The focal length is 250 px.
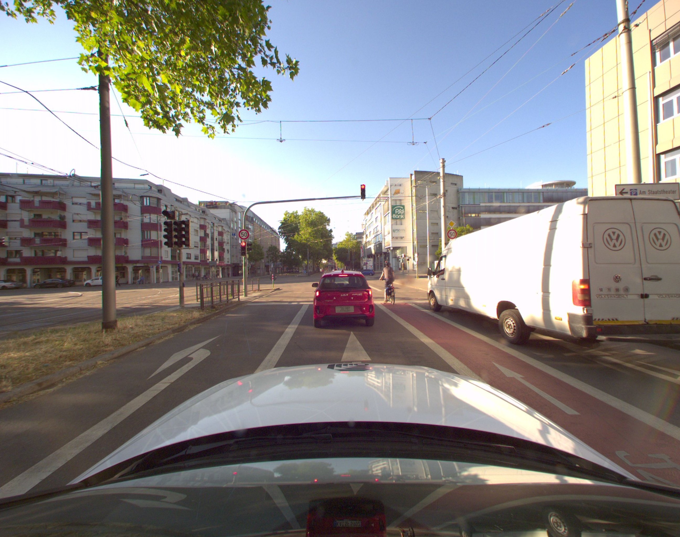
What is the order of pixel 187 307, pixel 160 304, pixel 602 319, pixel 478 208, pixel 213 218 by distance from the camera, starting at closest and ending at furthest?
1. pixel 602 319
2. pixel 187 307
3. pixel 160 304
4. pixel 478 208
5. pixel 213 218

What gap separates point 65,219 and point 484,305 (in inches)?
2318

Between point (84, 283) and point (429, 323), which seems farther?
point (84, 283)

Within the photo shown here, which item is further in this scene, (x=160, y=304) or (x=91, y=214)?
(x=91, y=214)

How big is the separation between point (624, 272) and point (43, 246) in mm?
60005

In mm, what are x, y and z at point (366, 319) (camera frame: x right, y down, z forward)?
(558, 1353, 6602)

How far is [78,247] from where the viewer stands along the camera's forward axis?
133 ft

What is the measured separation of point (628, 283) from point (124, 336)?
361 inches

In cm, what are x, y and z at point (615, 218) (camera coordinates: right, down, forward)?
(413, -74, 389)

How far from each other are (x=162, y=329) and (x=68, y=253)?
52.1 m

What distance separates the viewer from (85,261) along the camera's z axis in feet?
133

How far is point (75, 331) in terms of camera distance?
232 inches

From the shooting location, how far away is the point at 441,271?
8460 mm

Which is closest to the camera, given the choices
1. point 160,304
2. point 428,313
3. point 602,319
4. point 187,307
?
point 602,319

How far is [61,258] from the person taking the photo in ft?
128

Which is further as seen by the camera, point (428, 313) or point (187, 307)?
point (187, 307)

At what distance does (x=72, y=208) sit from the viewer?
4038 cm

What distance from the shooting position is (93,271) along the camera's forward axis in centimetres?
4087

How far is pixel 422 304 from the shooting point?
10705 millimetres

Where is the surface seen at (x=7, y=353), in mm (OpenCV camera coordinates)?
(-5757, 1453, 4339)

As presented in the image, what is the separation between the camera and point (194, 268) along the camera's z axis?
5658 centimetres

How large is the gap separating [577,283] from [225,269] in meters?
80.9

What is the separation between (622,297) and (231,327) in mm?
7800
